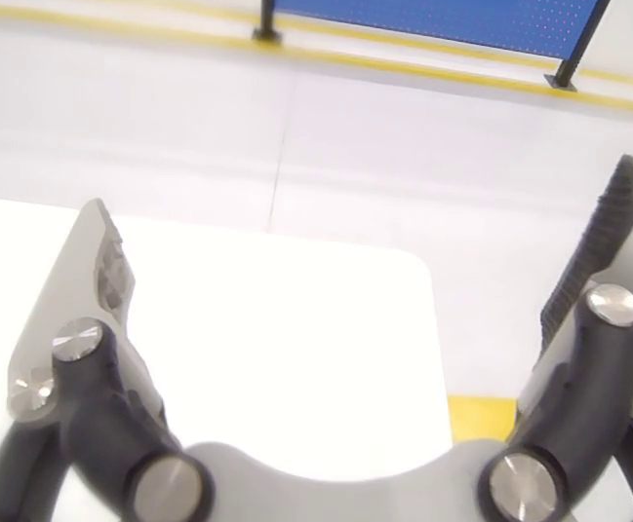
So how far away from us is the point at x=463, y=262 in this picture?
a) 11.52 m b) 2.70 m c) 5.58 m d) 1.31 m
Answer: d) 1.31 m
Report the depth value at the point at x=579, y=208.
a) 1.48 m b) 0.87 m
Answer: a) 1.48 m
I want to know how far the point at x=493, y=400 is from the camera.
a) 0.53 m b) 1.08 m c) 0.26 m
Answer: b) 1.08 m
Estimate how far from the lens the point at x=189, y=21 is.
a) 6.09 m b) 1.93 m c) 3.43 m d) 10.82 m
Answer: b) 1.93 m
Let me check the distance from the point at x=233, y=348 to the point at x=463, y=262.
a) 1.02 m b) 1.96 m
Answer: a) 1.02 m
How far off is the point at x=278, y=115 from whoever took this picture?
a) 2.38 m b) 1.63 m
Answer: b) 1.63 m
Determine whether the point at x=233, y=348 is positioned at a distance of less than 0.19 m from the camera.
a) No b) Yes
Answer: a) No
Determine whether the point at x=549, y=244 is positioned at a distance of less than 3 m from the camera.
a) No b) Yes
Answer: b) Yes
